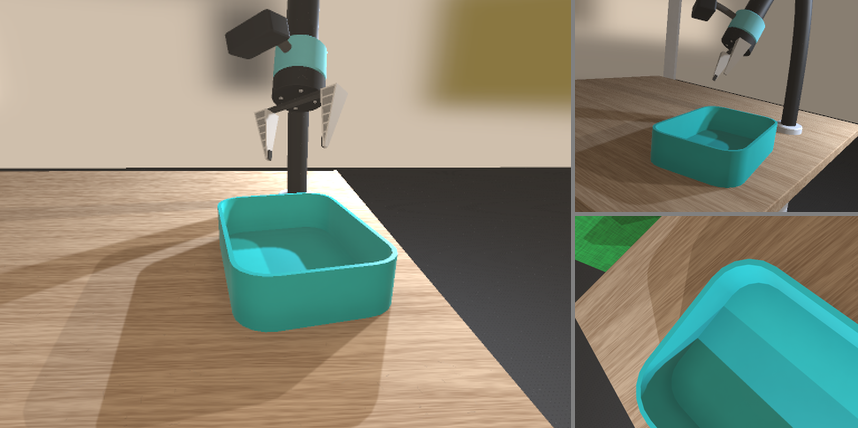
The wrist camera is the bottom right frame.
1. The bin at (x=753, y=358) is it farther from camera than the spot at (x=679, y=246)?
Nope
2. how far behind the spot at (x=696, y=314), depth-wise, is the spot at (x=718, y=325) in inches? Just the number.
1.9
3. What distance separates the spot at (x=691, y=256) from the camera in inches? Just the number.
13.5
4. Seen from the camera, which is farther off, the spot at (x=630, y=361) or the spot at (x=812, y=230)?
spot at (x=630, y=361)
5. Tell me the distance from the camera to the spot at (x=761, y=231). (Unit: inches) Just the number.
12.4
6. what's the real distance the spot at (x=812, y=230) to the bin at (x=753, y=358)
(Unit: inches) Just the number.
6.8
